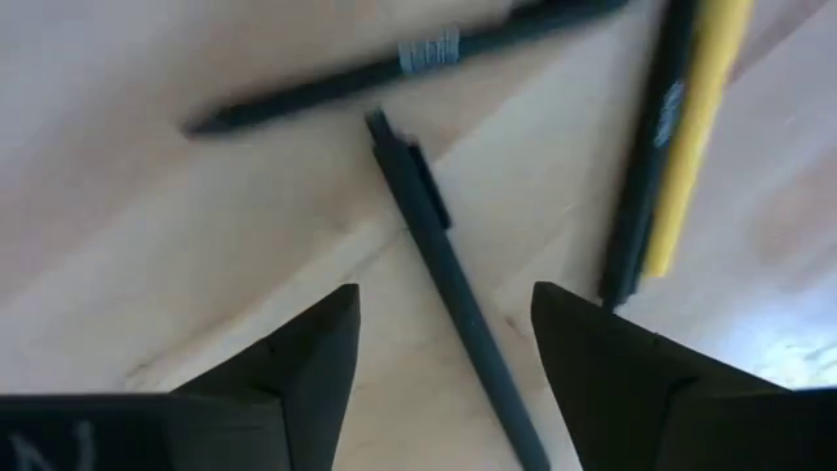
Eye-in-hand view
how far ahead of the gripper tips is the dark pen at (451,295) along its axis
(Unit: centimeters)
Approximately 3.1 cm.
